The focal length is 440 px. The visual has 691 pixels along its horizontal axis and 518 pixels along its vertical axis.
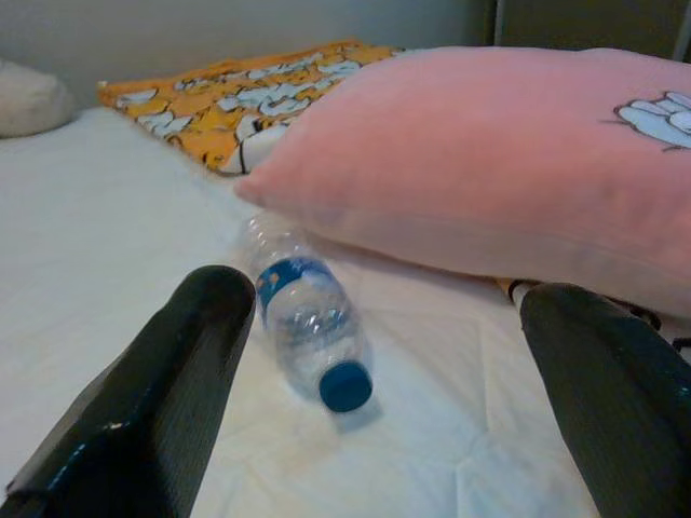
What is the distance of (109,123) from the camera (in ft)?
2.981

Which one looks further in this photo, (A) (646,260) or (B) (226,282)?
(A) (646,260)

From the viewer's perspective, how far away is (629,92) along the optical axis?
0.939ft

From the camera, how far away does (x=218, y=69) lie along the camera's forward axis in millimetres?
1167

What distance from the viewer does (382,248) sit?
0.361 metres

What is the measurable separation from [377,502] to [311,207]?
223 mm

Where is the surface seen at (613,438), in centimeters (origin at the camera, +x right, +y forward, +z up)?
(4.2, 7.0, -2.9)

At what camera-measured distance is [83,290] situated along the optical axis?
0.421 meters

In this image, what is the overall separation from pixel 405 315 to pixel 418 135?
0.135 m

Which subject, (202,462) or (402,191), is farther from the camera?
(402,191)

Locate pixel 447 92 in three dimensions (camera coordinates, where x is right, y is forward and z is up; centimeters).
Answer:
(6.9, 31.9, 12.1)

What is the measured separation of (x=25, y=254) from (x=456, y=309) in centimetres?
47.6

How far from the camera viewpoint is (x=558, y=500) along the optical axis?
242mm

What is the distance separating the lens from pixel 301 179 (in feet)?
1.195

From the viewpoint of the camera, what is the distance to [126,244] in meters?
0.488

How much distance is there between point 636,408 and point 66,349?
0.401 m

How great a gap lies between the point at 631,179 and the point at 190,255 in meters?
0.383

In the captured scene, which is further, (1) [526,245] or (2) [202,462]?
(1) [526,245]

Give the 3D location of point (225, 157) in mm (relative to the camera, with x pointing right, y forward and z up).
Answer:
(-184, 641, 149)

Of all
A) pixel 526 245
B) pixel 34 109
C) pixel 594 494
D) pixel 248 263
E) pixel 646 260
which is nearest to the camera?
pixel 594 494

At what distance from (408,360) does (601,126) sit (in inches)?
7.51

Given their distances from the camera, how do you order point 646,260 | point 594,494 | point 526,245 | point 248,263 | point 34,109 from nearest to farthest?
point 594,494, point 646,260, point 526,245, point 248,263, point 34,109

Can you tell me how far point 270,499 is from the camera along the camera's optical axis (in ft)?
0.789
